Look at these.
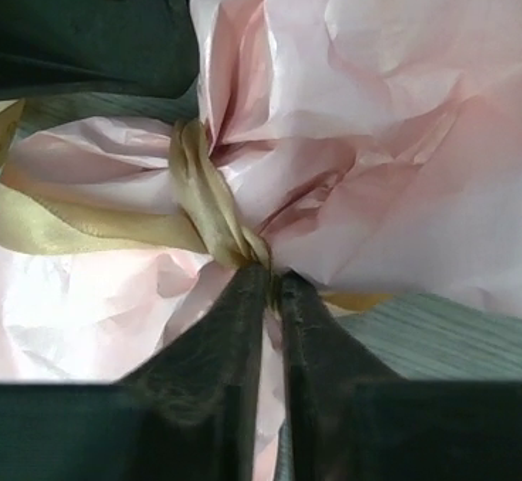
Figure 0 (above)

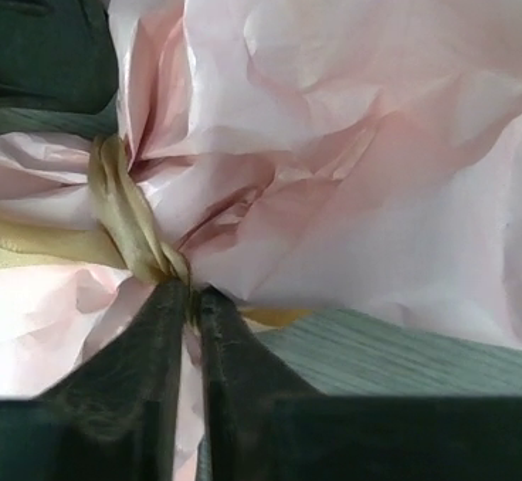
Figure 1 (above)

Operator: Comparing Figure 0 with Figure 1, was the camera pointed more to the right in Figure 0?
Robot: No
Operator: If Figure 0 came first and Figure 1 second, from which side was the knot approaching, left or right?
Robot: Right
